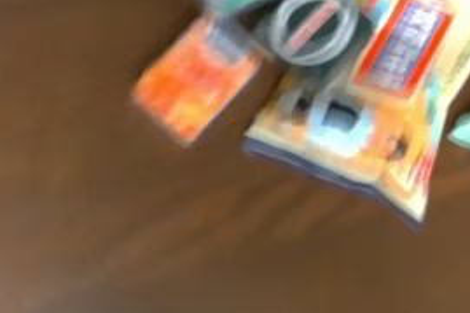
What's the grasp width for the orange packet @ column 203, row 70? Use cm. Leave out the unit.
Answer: 5
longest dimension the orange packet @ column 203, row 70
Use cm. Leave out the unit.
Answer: 9
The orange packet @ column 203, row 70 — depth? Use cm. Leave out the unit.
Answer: 38
